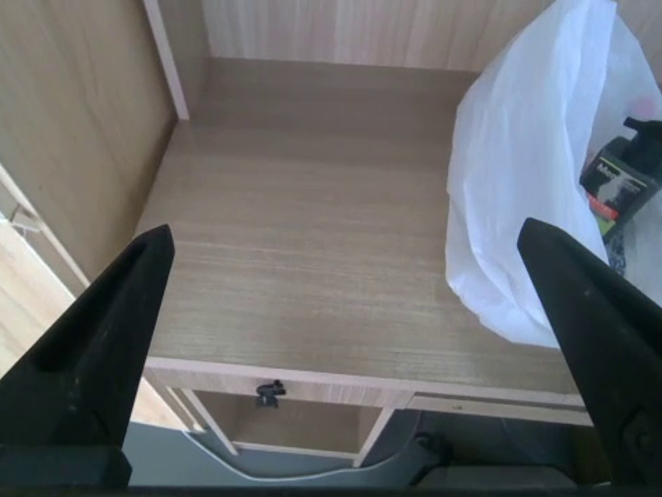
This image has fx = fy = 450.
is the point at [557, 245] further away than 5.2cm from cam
yep
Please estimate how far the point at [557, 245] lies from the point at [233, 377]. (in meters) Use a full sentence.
Going straight from the point at [557, 245] to the point at [233, 377] covers 0.389m.
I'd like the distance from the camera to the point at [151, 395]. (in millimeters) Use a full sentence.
The distance between the lens and the point at [151, 395] is 767mm.
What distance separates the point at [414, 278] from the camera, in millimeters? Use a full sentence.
The point at [414, 278] is at a depth of 461mm.
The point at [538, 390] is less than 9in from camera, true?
nope
